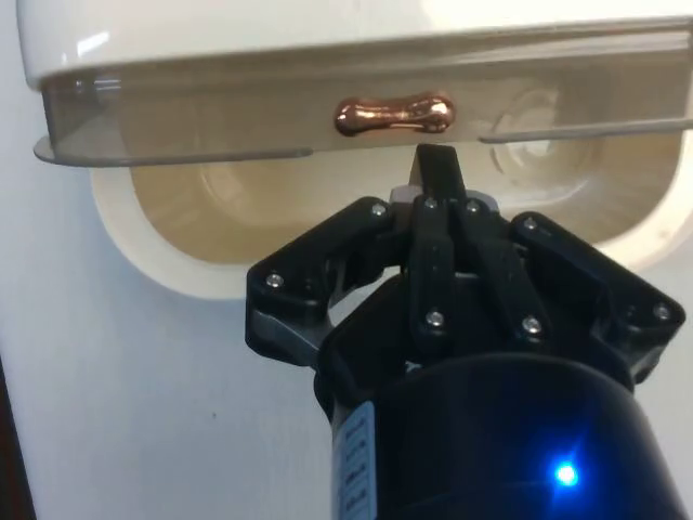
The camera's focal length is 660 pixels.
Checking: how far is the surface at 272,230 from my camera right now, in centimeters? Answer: From the lens, the surface at 272,230 is about 50.0 cm away.
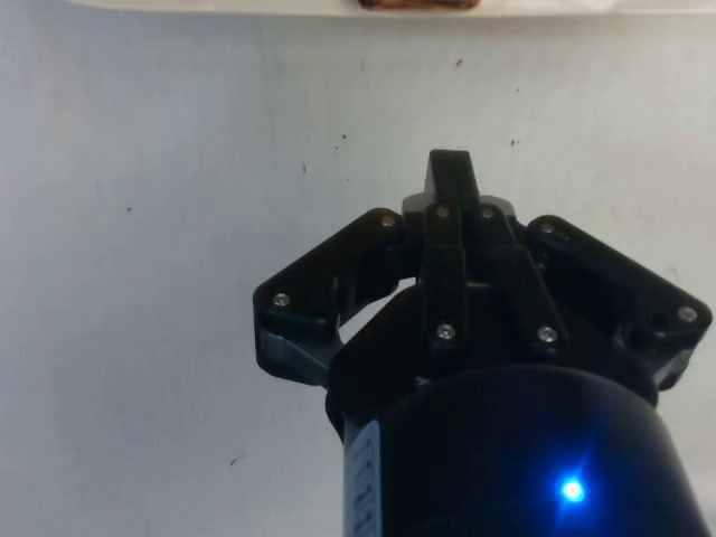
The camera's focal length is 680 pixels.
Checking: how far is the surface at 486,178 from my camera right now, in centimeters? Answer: From the lens, the surface at 486,178 is about 42.5 cm away.
